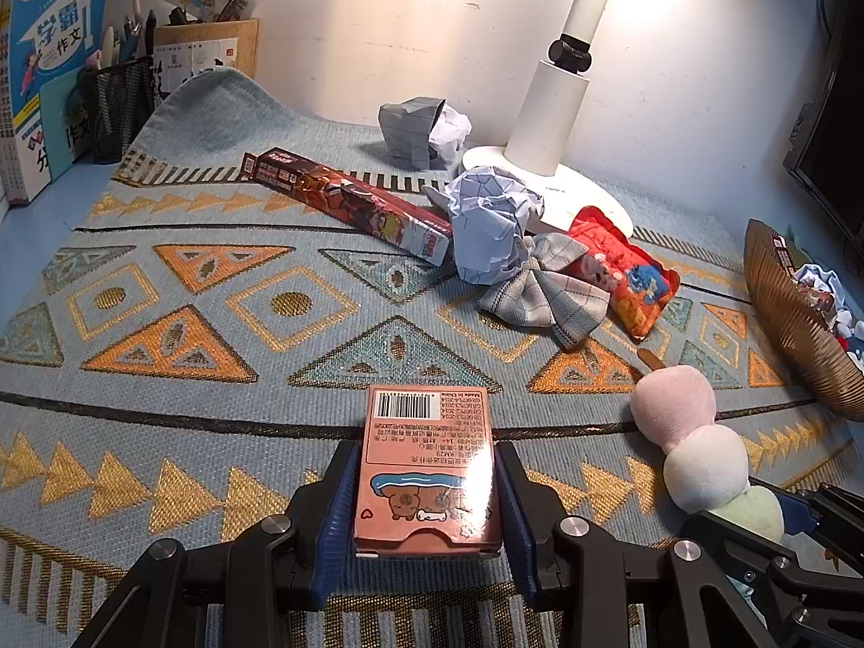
> Give the 3D distance separating the patterned mat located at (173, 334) and the plaid bow located at (546, 296).
A. 13.5 inches
B. 7.1 inches
C. 3.8 inches
D. 25.4 inches
B. 7.1 inches
> Give the 3D distance separating the red snack bag located at (623, 274) and the pink card box located at (427, 467).
A. 10.6 inches
B. 7.0 inches
B. 7.0 inches
> Give the 3D distance separating the long red box located at (351, 204) and the plush located at (696, 442).
A. 34.9 inches
B. 8.7 inches
C. 17.4 inches
B. 8.7 inches
> Figure out whether the pink card box located at (427, 467) or the red snack bag is nearer the camera.
A. the red snack bag
B. the pink card box
B. the pink card box
> Width of the pink card box located at (427, 467) please.
A. 2.9 inches
B. 1.6 inches
C. 5.4 inches
D. 10.0 inches
B. 1.6 inches
